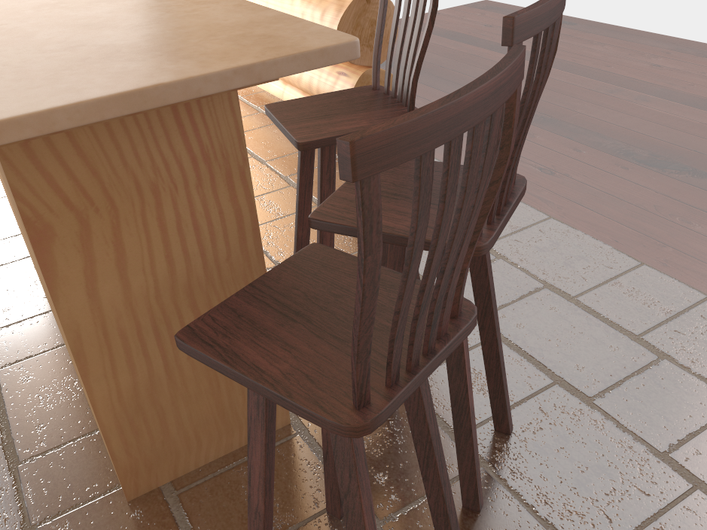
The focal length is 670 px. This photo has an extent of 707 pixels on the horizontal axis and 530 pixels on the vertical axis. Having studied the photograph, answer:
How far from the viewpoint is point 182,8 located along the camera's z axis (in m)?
1.67

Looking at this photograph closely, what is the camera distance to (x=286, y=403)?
105 cm

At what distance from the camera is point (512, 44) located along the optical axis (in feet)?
3.68

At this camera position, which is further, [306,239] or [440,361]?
[306,239]

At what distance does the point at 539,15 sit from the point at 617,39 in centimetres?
512

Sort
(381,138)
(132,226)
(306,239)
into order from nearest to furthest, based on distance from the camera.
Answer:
(381,138)
(132,226)
(306,239)

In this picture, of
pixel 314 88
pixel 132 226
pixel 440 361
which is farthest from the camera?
pixel 314 88

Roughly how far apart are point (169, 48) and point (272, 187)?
7.69 feet

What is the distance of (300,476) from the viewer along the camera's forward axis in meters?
1.99

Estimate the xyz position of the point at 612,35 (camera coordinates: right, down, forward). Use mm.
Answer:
(2243, -1986, 5782)

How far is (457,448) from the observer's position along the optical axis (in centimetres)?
177

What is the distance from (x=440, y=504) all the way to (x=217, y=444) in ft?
2.73

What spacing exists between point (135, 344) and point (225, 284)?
10.9 inches

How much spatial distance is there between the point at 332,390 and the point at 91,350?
878 mm

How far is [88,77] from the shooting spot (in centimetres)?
119

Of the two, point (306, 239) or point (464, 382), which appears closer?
point (464, 382)

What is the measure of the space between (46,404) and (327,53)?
5.61ft

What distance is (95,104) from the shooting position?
109cm

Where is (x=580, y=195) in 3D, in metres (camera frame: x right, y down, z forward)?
(1.14, -0.35, 3.36)

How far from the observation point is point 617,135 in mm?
3951

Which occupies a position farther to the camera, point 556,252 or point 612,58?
point 612,58

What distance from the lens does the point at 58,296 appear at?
1563mm

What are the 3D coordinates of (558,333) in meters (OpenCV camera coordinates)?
(0.75, 0.25, 2.46)
